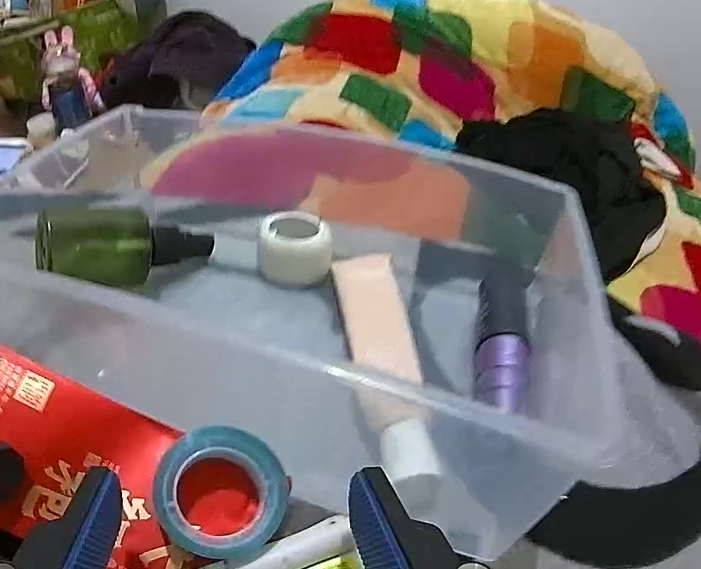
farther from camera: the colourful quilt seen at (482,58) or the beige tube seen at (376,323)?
colourful quilt

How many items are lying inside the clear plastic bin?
Four items

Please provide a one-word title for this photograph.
Storage

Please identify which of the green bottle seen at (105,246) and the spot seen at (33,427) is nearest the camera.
spot seen at (33,427)

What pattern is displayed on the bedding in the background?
The bedding displays a patchwork of multicoloured, rounded block shapes.

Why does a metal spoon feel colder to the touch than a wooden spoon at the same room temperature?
Metal conducts heat away from the skin more quickly than wood does.

